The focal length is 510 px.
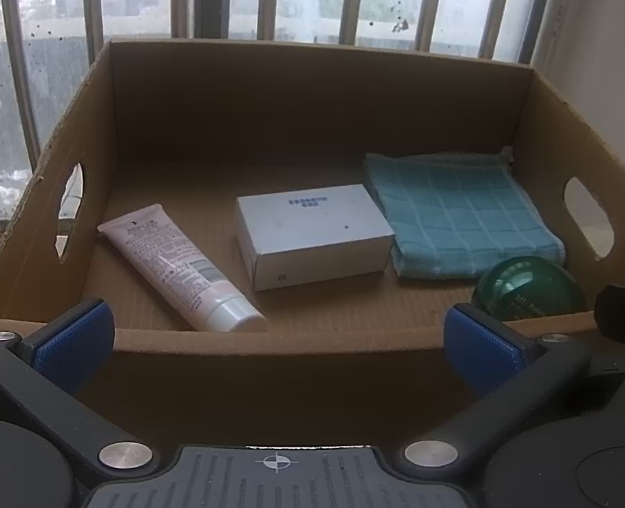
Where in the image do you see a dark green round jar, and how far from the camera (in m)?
(529, 290), 0.328 m

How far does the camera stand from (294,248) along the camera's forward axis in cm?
34.0

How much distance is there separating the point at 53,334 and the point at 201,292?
0.221m

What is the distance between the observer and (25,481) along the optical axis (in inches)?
2.15

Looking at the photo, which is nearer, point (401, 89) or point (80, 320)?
point (80, 320)

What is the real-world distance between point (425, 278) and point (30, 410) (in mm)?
348

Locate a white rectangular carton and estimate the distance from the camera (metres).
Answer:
[312, 235], 0.352 metres

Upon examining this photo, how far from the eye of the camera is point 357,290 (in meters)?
0.382

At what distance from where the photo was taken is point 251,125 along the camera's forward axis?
0.428 m

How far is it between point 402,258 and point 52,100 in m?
0.582

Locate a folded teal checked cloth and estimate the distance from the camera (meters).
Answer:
(457, 214), 0.445 meters

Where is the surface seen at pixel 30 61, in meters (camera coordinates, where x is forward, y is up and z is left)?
(0.625, 0.267, 0.403)

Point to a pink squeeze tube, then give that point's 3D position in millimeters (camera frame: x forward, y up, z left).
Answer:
(182, 266), at (338, -9, 86)

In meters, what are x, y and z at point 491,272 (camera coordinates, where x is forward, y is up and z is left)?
(0.348, -0.015, -0.125)

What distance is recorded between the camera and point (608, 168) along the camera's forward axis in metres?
0.341

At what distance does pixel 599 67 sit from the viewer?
2.564 ft

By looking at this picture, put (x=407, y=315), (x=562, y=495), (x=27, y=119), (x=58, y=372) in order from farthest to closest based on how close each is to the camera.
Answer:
(x=27, y=119) > (x=407, y=315) > (x=58, y=372) > (x=562, y=495)

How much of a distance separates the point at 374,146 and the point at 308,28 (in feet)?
1.224

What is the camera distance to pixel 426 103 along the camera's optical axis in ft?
1.422

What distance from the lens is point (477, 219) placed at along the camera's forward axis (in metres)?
0.442

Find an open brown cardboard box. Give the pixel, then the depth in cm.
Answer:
(168, 118), 41.3 cm

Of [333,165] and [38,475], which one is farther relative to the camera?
[333,165]
